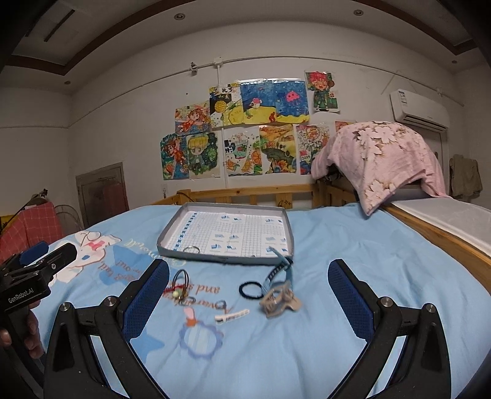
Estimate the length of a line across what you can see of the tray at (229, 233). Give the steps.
Physical size ≈ 38.0 cm
Opposite edges: (162, 230), (293, 236)
Size in pixels = √((293 - 162)² + (236 - 230)²) = 131 px
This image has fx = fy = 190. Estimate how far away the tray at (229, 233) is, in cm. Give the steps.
Depth = focal length · physical size / size in pixels = 190 · 38.0 / 131 = 55.1 cm
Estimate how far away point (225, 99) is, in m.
1.293
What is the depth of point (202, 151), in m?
1.408
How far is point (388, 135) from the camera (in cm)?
56.3
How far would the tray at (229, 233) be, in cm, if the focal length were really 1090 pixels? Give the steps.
Depth = focal length · physical size / size in pixels = 1090 · 38.0 / 131 = 316.2 cm
